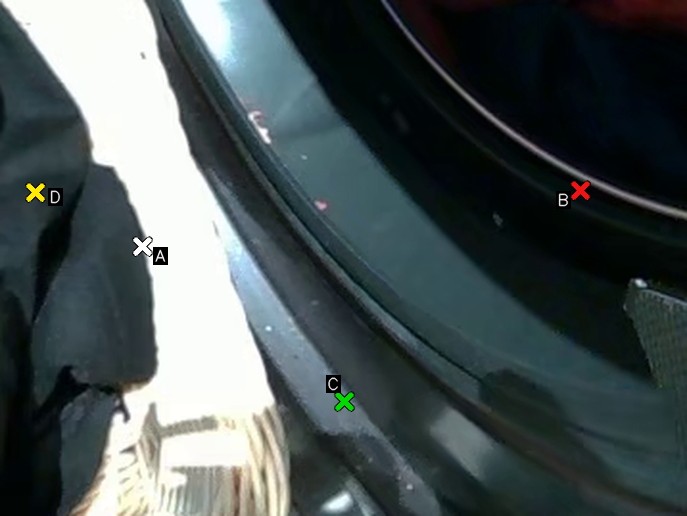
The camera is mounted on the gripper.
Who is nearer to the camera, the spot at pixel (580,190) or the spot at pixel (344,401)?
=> the spot at pixel (580,190)
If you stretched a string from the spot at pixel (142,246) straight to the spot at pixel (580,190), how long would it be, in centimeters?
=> 13.8 cm
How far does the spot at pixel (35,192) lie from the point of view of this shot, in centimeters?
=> 21.3 cm
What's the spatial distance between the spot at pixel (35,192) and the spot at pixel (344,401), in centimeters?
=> 15.1 cm
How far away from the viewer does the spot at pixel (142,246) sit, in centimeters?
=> 22.1 cm
